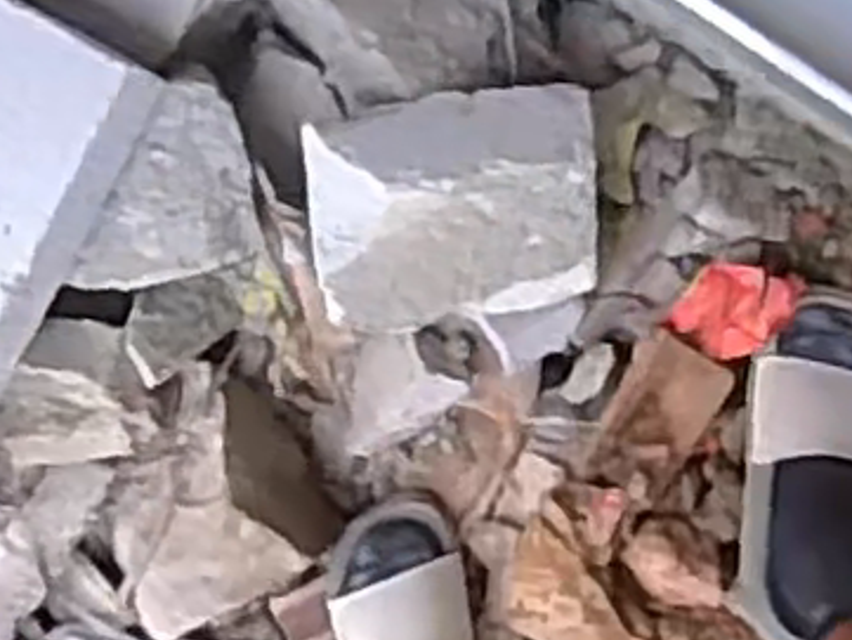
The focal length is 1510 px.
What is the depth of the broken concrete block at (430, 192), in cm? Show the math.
Opposite edges: (307, 207), (595, 207)
True span ≈ 20.0 cm
Span in the image = 595 − 307 = 288 px
Depth = focal length × true span ÷ span in the image = 1510 × 20.0 ÷ 288 = 104.9 cm
